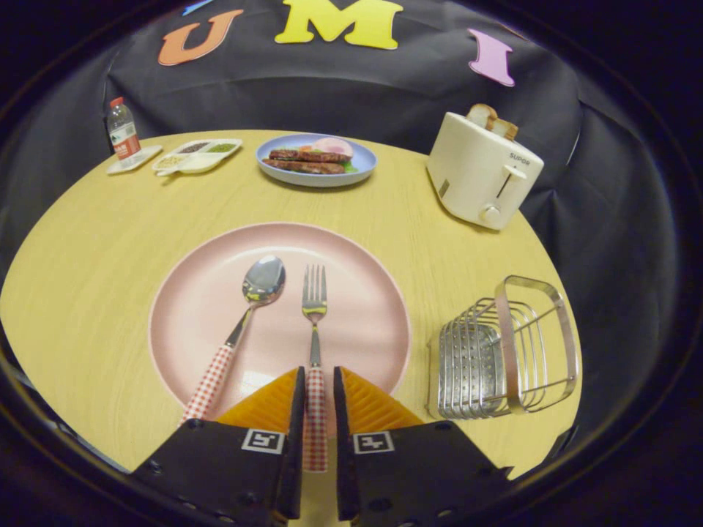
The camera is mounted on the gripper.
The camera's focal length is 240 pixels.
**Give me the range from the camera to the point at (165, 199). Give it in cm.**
Its depth is about 24.1 centimetres.

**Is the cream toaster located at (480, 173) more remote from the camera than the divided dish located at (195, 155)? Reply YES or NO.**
NO

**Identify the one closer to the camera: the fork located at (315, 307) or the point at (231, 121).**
The fork located at (315, 307) is nearer.

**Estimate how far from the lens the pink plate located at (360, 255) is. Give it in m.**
The camera is 0.201 metres from the pink plate located at (360, 255).

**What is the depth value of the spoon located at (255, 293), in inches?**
Roughly 6.7 inches.

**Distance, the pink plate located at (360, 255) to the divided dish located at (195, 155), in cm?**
Estimated: 36.7 centimetres.

